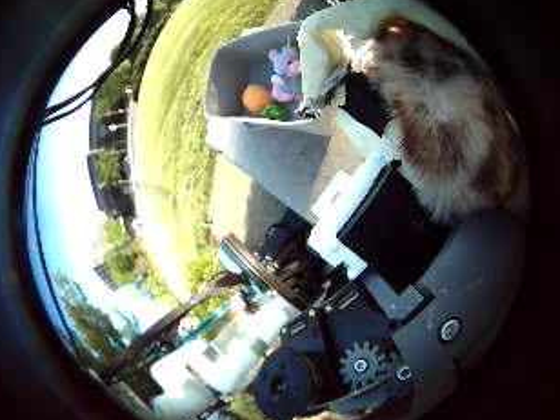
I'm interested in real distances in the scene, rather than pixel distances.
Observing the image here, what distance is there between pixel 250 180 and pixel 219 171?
510 millimetres

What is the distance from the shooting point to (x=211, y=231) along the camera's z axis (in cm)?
206.9

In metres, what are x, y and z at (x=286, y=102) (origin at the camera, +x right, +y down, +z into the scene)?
(0.020, -0.309, 0.331)

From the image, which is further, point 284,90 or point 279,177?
point 279,177

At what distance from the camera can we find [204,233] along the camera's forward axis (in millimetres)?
2262

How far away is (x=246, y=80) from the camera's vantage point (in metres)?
0.346

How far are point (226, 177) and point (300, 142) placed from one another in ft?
4.142

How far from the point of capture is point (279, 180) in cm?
46.1

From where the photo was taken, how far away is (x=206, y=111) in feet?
1.021

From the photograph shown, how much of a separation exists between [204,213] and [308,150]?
205.1 centimetres

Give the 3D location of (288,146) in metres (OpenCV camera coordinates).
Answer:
(0.026, -0.193, 0.394)

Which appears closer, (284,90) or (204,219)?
(284,90)

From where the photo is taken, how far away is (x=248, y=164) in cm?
50.7

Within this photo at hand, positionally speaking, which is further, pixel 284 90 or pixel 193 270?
pixel 193 270

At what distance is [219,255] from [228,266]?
5.5 centimetres

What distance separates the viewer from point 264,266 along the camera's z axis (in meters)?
0.421

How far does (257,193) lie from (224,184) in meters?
0.508

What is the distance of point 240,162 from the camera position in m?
0.523

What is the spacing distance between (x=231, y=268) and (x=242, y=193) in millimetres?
996

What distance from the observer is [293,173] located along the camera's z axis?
42.1cm

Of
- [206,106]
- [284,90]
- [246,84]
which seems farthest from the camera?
[246,84]

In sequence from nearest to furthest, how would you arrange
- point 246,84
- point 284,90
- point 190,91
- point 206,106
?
point 284,90 → point 206,106 → point 246,84 → point 190,91

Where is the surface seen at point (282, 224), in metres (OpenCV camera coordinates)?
(0.016, 0.081, 0.763)
